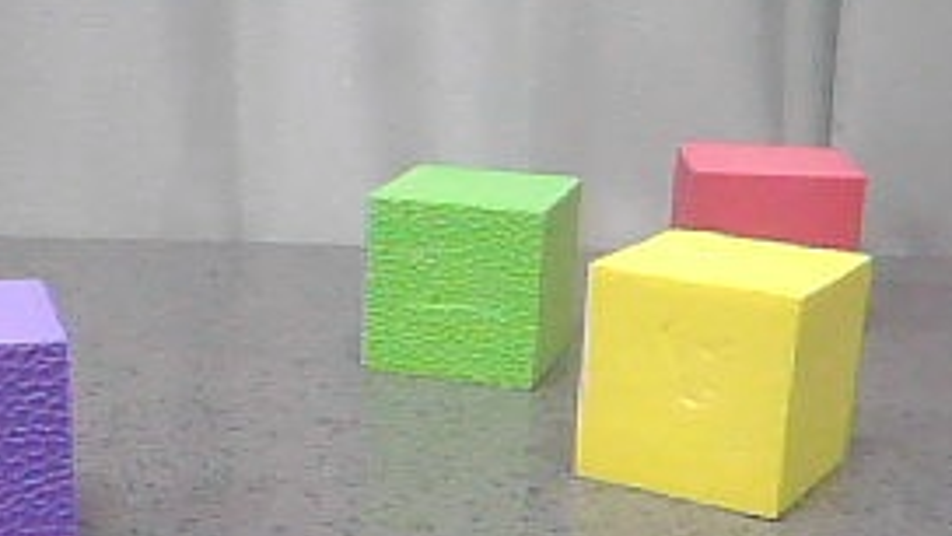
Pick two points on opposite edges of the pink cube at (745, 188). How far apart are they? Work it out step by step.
True size ~ 6.5 cm
Opposite edges: (678, 180), (862, 202)
Size in pixels = sqrt((862 - 678)**2 + (202 - 180)**2) = 185 px
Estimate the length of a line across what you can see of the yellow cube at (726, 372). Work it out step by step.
True size ~ 8.0 cm
Opposite edges: (586, 354), (857, 389)
Size in pixels = sqrt((857 - 586)**2 + (389 - 354)**2) = 273 px
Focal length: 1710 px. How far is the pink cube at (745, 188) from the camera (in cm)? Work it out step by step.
Distance = focal length * true size / size in pixels = 1710 * 6.5 / 185 = 60.1 cm
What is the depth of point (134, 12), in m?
0.733
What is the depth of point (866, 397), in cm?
56.8
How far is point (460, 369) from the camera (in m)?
0.573
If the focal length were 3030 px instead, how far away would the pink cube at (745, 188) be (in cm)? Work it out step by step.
Distance = focal length * true size / size in pixels = 3030 * 6.5 / 185 = 106.5 cm
